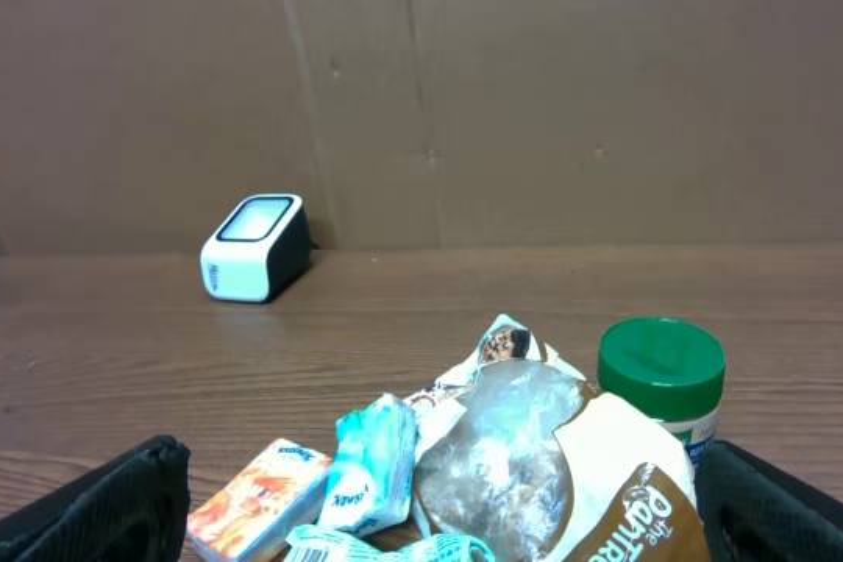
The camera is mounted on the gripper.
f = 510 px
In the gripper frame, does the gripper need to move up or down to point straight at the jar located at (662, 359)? It's down.
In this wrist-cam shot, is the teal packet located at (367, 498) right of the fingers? no
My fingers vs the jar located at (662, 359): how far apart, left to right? My estimate is 11.2 cm right.
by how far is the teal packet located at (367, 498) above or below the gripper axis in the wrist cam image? 14.9 cm down in the wrist view.
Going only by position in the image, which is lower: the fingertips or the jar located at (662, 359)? The fingertips are lower in the image.
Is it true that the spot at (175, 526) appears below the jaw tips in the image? Yes.
